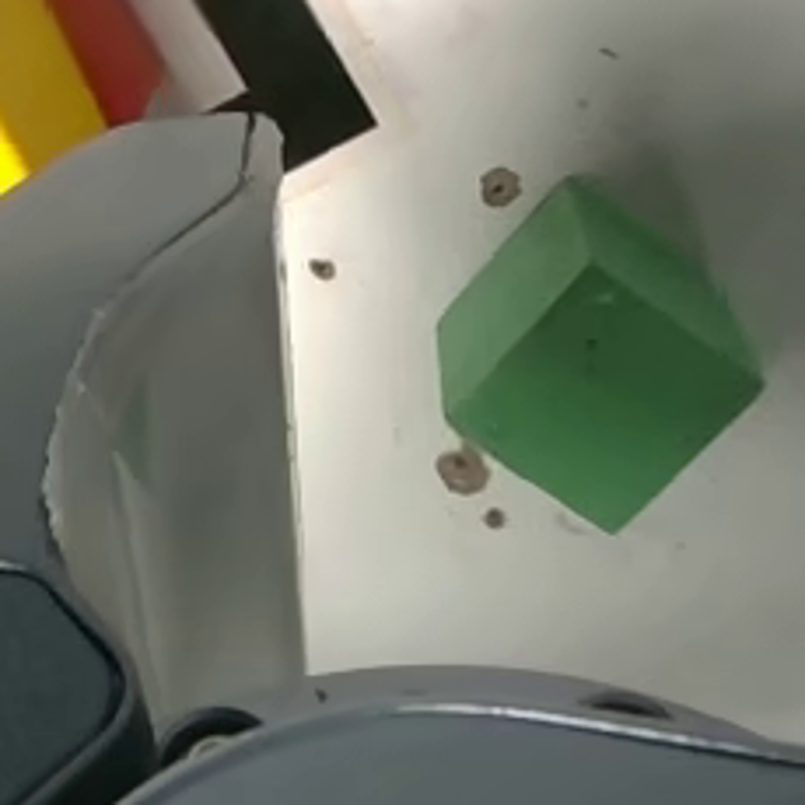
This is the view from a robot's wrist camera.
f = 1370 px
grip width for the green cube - 0.05 m.
